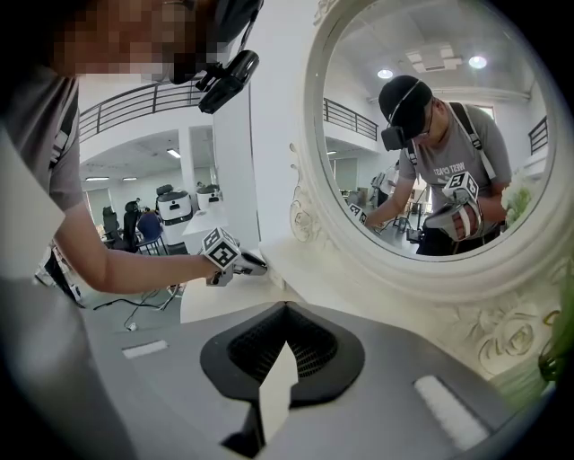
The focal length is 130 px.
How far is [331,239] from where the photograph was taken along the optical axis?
32.3 centimetres

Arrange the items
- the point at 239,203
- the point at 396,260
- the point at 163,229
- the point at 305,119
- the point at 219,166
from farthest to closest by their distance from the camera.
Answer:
the point at 163,229 > the point at 239,203 > the point at 219,166 > the point at 305,119 > the point at 396,260

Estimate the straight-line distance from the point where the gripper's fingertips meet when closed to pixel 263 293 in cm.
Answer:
30.8

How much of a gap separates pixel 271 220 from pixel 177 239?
2105 millimetres

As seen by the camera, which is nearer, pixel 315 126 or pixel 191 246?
pixel 315 126

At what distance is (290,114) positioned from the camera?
0.348m

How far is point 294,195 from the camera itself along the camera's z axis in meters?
0.432

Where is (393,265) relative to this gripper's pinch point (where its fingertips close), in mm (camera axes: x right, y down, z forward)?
(184, 3, 80)

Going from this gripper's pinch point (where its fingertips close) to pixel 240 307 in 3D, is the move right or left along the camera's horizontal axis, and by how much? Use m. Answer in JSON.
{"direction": "left", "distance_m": 0.117}

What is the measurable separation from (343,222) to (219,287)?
417 millimetres

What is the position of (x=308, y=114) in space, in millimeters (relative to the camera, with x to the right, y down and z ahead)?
(57, -300, 283)

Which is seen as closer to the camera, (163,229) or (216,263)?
(216,263)

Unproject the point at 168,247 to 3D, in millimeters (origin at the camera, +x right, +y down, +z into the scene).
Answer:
(-2060, 282, 1925)

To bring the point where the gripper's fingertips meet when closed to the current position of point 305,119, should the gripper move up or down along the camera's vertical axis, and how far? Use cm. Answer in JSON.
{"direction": "up", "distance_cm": 33.9}

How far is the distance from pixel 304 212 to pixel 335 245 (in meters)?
0.137

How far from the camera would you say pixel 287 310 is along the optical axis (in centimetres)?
9.6

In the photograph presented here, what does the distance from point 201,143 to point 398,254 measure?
422.6 centimetres

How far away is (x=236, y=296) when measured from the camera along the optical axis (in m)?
0.369

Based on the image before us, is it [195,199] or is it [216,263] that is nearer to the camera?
[216,263]

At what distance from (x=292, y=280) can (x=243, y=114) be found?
3.753 ft

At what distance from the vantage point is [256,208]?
1.108 m

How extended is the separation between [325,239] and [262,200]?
67.2cm

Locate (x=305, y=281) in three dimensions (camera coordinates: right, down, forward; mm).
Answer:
(47, 123, 317)

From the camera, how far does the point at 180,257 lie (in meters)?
0.268

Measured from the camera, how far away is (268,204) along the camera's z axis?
0.787 metres

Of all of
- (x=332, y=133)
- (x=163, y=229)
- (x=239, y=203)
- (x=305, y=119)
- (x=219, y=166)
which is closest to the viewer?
(x=305, y=119)

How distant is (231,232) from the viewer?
1070 millimetres
